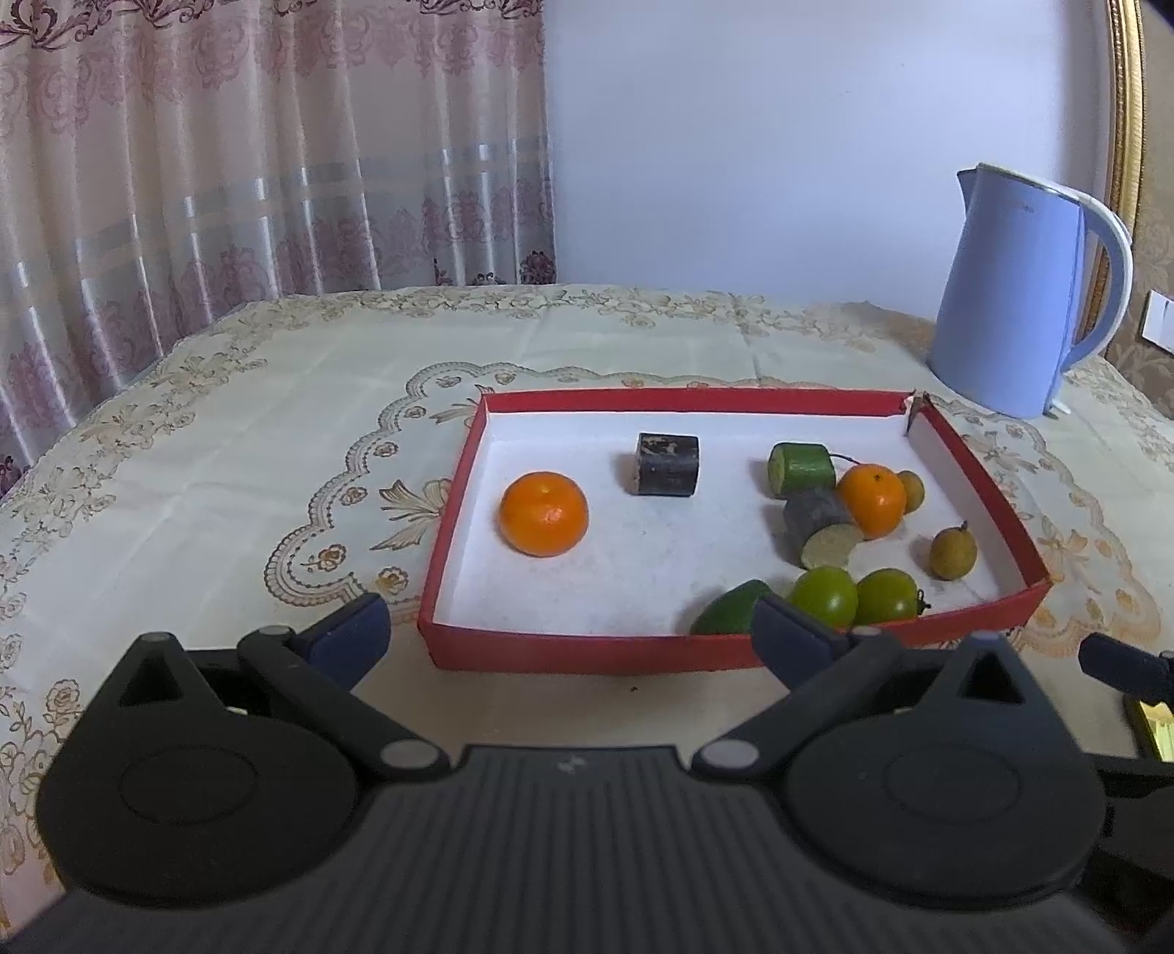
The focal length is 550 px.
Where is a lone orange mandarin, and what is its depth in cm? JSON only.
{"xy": [543, 513], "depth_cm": 26.0}
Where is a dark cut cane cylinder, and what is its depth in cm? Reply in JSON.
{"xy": [665, 463], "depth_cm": 28.9}
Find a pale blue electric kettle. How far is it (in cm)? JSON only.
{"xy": [1011, 293], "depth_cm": 35.3}
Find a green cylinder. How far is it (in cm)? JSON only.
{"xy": [800, 469], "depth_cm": 28.5}
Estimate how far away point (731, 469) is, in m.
0.327
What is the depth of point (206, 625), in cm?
23.2
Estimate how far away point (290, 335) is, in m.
0.552
